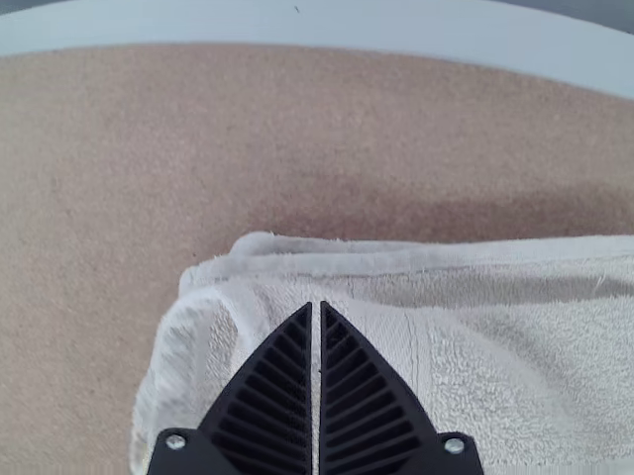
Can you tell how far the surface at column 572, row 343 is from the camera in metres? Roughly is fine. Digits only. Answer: 0.21
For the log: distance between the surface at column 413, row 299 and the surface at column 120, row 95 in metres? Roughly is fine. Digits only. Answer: 0.19
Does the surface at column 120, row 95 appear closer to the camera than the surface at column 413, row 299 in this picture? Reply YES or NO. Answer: NO
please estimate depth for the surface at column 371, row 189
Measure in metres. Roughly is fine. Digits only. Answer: 0.25
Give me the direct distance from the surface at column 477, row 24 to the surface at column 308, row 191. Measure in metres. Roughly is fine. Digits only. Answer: 0.14
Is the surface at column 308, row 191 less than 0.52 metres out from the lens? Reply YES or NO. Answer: YES
